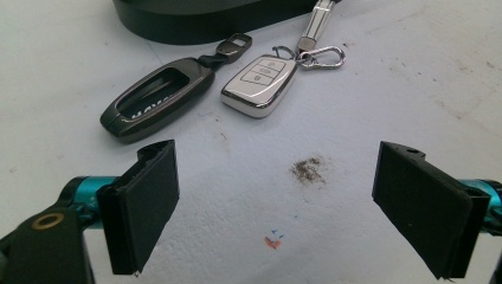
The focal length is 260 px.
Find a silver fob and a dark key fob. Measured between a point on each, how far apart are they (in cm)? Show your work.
Silver fob: at (253, 91), depth ≈ 19.0 cm
Dark key fob: at (147, 105), depth ≈ 18.5 cm
Gap across the image ≈ 7.8 cm
Depth gap = 19.0 − 18.5 = 0.5 cm
Total distance = √(gap across the image² + depth gap²) = √(7.8² + 0.5²) = 7.8 cm
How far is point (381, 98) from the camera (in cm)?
21.9
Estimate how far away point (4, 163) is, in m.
0.162
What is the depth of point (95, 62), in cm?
22.2
